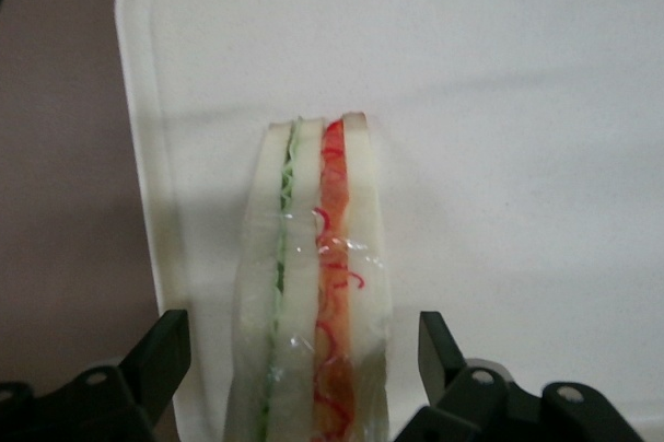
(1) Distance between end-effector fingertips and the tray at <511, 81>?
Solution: around 14.8 cm
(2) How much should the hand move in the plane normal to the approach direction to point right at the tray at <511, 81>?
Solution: 9.7 cm right, then 9.5 cm up
